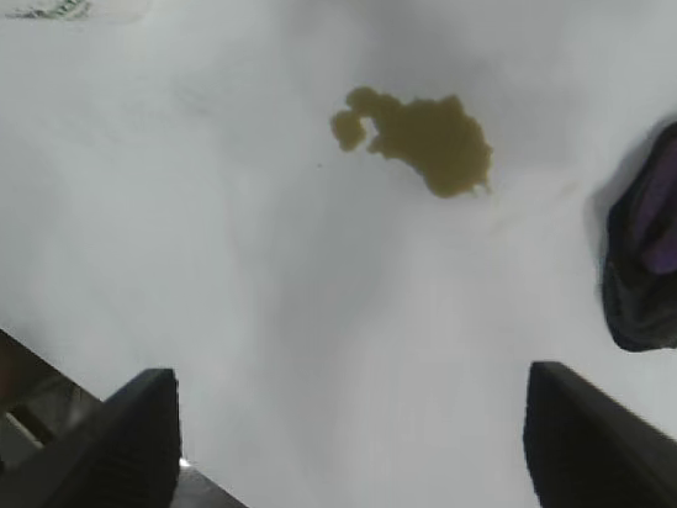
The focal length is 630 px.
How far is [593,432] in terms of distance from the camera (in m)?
0.09

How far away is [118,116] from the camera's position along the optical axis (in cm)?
36.5

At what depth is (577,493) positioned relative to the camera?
100mm

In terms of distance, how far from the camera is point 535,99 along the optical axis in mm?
259

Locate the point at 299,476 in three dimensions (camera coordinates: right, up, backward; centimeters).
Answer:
(-2.1, -11.8, -33.6)

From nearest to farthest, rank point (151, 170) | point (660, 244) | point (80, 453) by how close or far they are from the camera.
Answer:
1. point (80, 453)
2. point (660, 244)
3. point (151, 170)

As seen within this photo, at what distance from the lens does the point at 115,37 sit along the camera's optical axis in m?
0.36

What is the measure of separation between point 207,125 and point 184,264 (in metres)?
0.08

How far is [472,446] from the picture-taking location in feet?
0.96

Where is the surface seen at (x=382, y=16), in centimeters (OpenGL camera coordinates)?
(2.0, 10.7, -28.6)

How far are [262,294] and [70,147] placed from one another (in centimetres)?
15.5

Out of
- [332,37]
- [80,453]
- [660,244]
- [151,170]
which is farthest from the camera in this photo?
[151,170]

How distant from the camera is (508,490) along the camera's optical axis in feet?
0.95

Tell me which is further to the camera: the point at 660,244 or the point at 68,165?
the point at 68,165

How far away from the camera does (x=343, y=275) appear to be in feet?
1.03

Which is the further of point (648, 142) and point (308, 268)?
point (308, 268)

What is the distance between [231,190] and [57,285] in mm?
143

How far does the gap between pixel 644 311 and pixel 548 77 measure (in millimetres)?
99

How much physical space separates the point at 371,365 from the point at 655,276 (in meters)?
0.14

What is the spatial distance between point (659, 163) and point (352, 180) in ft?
0.43

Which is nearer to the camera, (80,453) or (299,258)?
(80,453)

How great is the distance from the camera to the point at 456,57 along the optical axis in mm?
272

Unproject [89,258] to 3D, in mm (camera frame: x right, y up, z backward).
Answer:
(-150, -3, -385)
